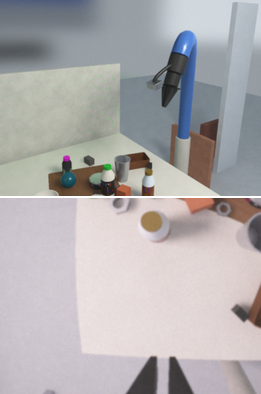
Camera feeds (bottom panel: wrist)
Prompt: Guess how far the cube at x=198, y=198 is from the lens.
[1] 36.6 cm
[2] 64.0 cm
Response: [1] 36.6 cm

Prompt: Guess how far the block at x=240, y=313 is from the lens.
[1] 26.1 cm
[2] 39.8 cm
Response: [2] 39.8 cm

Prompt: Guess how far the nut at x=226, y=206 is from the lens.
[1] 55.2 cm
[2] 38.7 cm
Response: [2] 38.7 cm

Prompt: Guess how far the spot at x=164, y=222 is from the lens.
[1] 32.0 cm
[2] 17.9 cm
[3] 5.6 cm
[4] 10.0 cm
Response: [1] 32.0 cm

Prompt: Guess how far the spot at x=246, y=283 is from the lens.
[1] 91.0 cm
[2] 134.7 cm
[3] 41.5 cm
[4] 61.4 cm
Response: [3] 41.5 cm

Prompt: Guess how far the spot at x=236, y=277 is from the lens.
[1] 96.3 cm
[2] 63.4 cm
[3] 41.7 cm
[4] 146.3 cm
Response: [3] 41.7 cm

